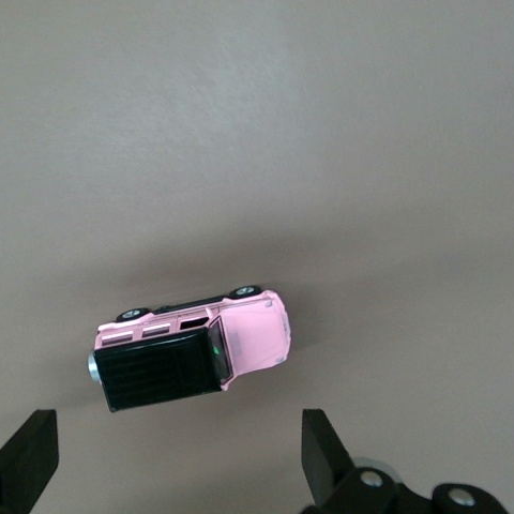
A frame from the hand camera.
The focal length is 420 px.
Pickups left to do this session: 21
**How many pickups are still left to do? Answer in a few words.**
21 pickups

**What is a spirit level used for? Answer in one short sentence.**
It shows whether a surface is perfectly horizontal or vertical.

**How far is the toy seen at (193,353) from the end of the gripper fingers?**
About 76 millimeters from the toy seen at (193,353).

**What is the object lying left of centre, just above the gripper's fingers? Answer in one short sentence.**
It is a pink toy car with a black roof.

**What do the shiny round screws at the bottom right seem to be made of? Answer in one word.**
Metal

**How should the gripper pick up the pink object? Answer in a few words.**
Gently, by its two long sides.

